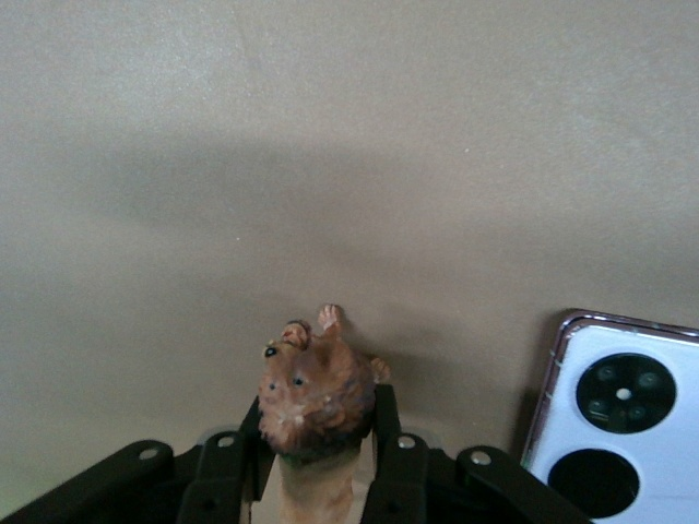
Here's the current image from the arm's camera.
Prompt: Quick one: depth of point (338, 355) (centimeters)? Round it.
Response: 12 centimeters

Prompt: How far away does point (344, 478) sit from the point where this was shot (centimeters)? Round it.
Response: 13 centimeters

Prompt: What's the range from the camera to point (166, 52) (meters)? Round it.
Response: 0.16 meters

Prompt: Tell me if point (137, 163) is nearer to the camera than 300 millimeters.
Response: Yes

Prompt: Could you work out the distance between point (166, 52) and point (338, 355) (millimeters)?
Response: 135 millimeters

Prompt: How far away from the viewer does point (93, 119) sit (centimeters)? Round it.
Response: 18 centimeters

